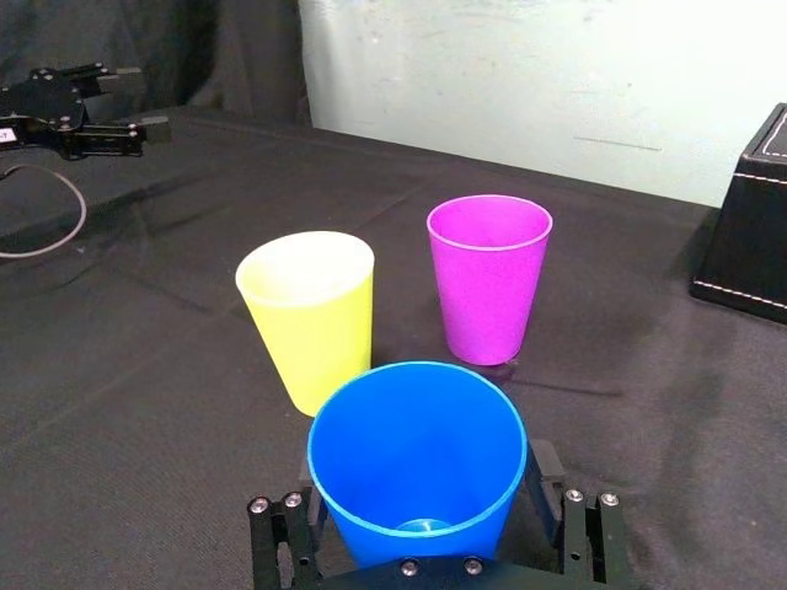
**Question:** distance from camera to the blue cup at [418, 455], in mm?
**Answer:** Roughly 182 millimeters.

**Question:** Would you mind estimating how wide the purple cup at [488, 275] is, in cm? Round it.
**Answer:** 5 centimeters

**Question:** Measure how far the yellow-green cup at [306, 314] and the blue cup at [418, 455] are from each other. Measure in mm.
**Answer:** Estimated: 72 millimeters.

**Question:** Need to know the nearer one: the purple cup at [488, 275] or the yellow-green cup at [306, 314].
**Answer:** Should be the yellow-green cup.

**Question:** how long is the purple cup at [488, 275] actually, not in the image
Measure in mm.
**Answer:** I'd guess 96 millimeters.

